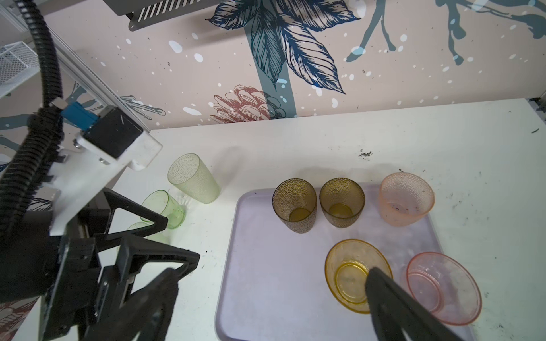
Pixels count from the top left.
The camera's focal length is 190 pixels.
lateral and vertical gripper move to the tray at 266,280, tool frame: 0.3 inches left, then 10.0 inches down
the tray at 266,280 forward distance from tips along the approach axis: 6.7 inches
